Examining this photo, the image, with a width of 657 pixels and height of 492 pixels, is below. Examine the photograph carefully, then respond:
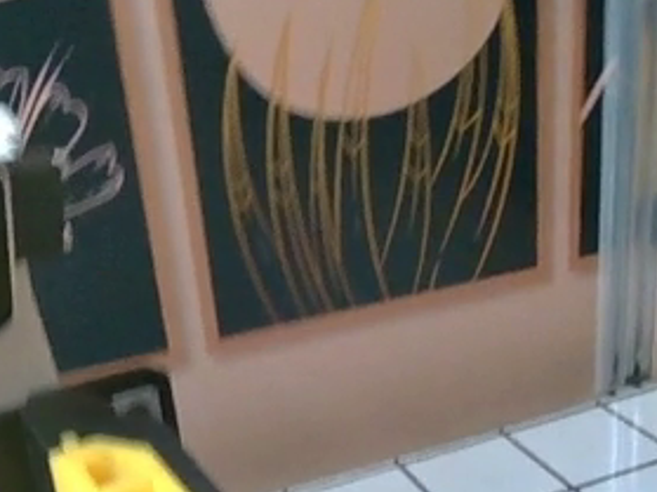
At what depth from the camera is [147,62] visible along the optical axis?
0.70m

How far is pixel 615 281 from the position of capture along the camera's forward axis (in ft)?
2.94

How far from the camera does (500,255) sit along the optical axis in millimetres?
858

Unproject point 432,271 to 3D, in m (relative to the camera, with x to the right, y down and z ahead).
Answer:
(0.091, 0.024, 0.834)

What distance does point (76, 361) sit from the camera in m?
0.73

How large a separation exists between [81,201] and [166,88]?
106 millimetres

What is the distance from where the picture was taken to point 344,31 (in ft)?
2.46

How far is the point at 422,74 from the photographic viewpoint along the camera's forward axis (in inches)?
30.86

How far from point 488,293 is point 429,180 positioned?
12.7cm

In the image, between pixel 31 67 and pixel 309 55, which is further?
pixel 309 55

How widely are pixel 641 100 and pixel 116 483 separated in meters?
0.76

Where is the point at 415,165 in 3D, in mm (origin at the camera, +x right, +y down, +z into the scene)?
(73, -66, 803)

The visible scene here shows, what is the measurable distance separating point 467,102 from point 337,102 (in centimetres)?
11.8

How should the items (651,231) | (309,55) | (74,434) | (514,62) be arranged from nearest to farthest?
(74,434) → (309,55) → (514,62) → (651,231)

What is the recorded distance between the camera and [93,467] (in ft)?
0.59

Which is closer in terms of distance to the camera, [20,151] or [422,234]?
[20,151]

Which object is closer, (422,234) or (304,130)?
(304,130)

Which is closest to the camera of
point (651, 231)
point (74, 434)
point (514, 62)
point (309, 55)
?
point (74, 434)

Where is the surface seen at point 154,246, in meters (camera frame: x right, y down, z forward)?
(-0.137, 0.001, 0.731)

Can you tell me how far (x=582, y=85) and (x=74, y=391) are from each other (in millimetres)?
716

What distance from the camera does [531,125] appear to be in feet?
2.74

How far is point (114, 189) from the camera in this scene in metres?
0.71

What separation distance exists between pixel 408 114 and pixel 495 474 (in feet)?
0.99
